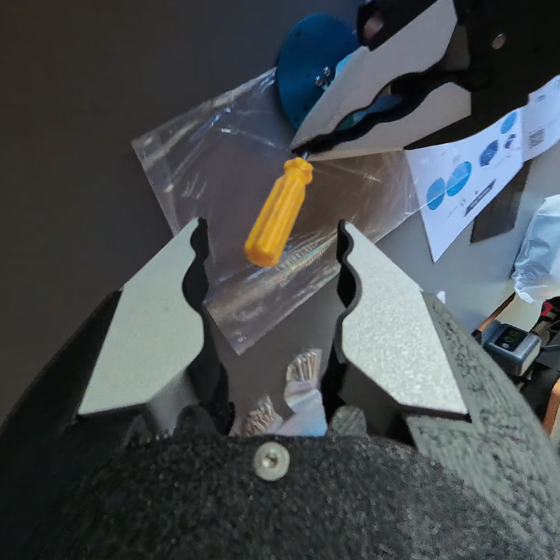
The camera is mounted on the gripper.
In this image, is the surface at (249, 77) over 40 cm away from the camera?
No.
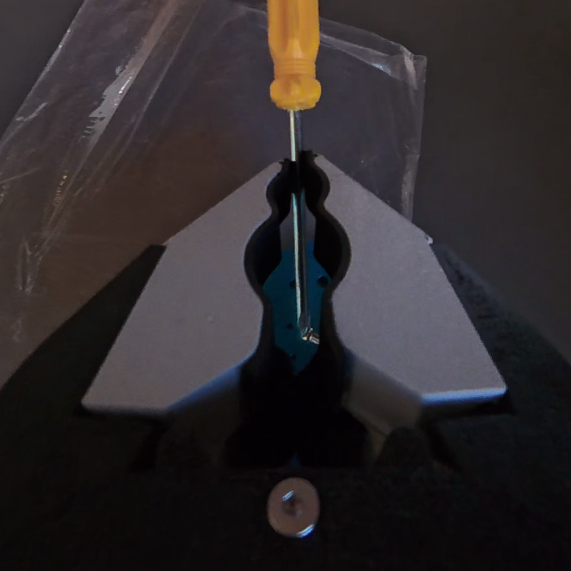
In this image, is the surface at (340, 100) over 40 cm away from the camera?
No.
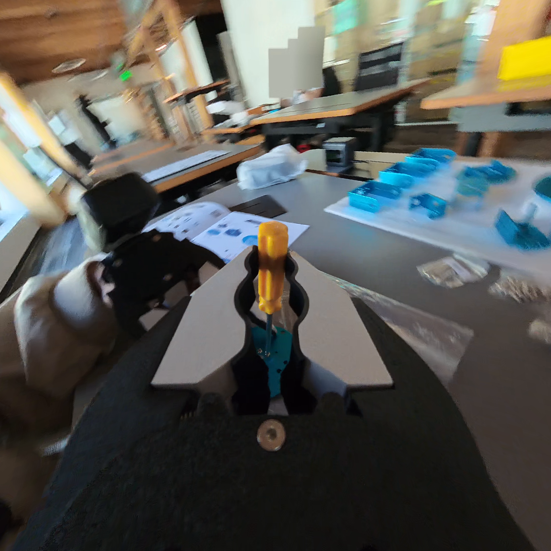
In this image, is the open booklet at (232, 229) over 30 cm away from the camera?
Yes.
